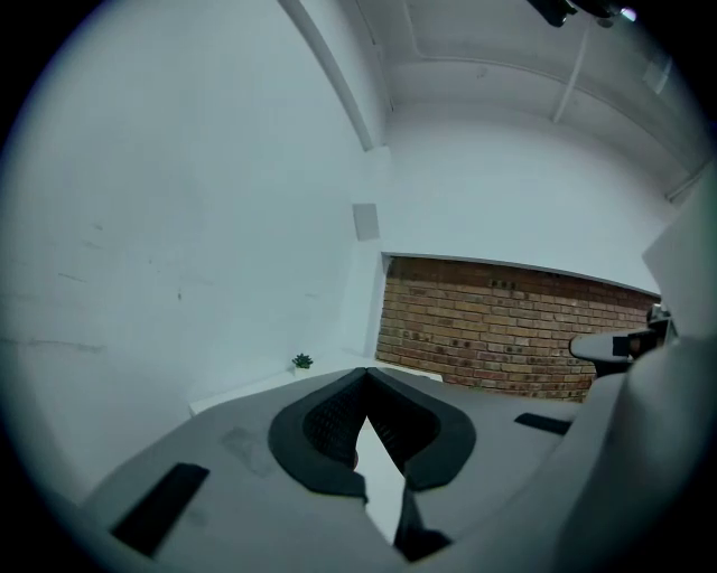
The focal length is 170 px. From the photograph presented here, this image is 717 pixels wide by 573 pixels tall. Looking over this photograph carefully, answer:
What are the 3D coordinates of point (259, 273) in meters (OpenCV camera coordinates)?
(-0.281, -0.035, 0.432)

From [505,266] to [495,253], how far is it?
0.201 m

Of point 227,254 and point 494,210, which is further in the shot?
point 494,210

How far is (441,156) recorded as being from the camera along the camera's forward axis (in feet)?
3.096

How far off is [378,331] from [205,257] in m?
0.990

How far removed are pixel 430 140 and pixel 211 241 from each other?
1489 millimetres

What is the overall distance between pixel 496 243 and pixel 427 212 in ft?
1.460

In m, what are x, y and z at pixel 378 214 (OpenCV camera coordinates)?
(0.102, -0.407, 0.908)

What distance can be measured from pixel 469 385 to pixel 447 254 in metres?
0.811

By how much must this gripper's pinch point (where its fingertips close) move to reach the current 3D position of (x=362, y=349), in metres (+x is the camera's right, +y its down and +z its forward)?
(0.005, 0.303, 0.801)

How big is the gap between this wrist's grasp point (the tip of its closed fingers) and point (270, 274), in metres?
0.462

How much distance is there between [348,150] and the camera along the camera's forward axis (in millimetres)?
787

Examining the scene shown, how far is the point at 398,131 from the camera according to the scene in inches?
42.73

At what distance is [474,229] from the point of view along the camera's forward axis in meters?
0.838

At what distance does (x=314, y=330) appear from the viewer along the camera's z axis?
702 mm

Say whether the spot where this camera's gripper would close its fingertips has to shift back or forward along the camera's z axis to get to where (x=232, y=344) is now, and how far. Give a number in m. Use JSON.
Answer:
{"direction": "forward", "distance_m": 0.253}

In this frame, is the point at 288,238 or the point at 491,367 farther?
the point at 491,367

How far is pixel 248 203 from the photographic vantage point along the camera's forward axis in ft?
1.195

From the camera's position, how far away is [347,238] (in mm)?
908

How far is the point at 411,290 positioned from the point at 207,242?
1.033 m

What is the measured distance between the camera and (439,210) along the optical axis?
91.5 centimetres

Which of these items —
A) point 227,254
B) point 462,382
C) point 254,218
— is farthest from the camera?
point 462,382

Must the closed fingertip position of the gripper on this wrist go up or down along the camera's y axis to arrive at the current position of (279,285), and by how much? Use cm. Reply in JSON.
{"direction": "up", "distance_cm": 5.4}

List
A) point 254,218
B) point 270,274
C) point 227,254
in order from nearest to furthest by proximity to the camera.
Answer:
1. point 227,254
2. point 254,218
3. point 270,274

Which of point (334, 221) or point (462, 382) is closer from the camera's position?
point (334, 221)

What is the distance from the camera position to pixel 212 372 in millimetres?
304

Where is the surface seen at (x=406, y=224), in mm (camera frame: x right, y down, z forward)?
(278, -375, 971)
